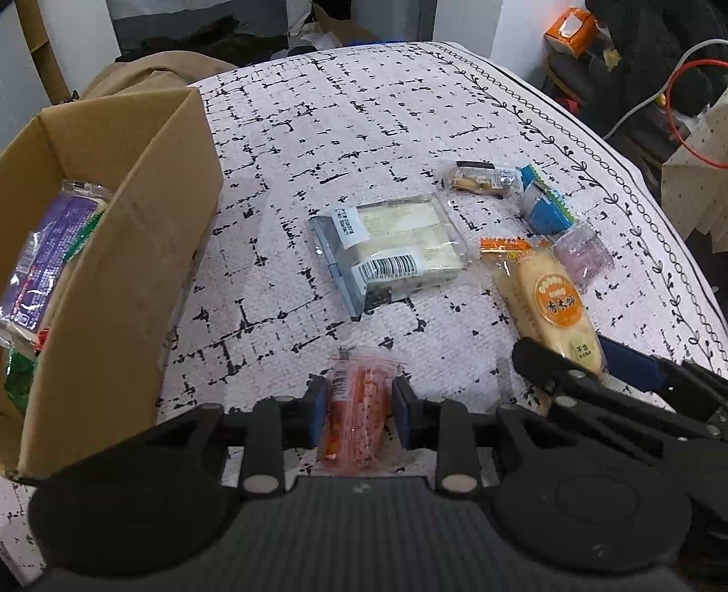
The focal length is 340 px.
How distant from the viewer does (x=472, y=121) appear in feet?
0.887

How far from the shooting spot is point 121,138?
6.32 inches

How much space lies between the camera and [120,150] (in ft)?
0.554

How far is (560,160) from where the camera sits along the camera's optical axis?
244mm

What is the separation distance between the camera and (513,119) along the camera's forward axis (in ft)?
0.896

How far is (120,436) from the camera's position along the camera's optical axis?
4.33 inches

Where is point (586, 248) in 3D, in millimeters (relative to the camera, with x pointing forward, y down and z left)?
(182, -35, -147)

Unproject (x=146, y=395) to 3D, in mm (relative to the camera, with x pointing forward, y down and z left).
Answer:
(137, 45, 104)

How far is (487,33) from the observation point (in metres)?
0.558

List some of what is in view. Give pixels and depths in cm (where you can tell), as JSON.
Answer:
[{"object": "cardboard box", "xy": [136, 254], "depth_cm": 12.0}, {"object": "purple packet", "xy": [41, 264]}, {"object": "small red-orange snack packet", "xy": [357, 410], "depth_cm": 13.3}, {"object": "patterned tablecloth", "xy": [364, 114], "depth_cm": 26.9}]

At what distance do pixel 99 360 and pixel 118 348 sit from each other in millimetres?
14

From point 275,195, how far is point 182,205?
0.080m

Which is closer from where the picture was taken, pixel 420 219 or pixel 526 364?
pixel 526 364

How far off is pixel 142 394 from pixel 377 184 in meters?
0.193

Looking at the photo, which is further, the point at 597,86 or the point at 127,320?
the point at 597,86

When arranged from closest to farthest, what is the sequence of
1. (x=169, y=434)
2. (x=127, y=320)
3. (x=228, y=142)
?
(x=169, y=434) → (x=127, y=320) → (x=228, y=142)

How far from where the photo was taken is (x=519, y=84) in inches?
12.10

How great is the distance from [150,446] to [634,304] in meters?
0.279
